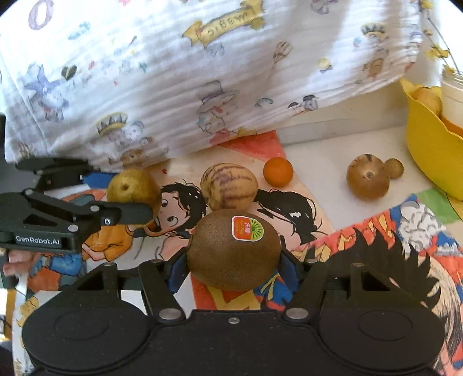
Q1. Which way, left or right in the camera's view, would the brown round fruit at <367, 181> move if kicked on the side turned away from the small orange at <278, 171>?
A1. Left

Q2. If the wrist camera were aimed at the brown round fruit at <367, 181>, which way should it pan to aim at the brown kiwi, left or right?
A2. Left

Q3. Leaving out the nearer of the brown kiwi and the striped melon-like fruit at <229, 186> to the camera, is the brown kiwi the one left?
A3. No

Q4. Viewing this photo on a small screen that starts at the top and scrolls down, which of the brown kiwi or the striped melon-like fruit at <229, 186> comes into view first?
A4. The striped melon-like fruit

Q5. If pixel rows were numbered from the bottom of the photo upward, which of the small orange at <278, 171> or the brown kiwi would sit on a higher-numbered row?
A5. The small orange

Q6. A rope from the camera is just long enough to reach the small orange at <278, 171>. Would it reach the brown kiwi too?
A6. Yes

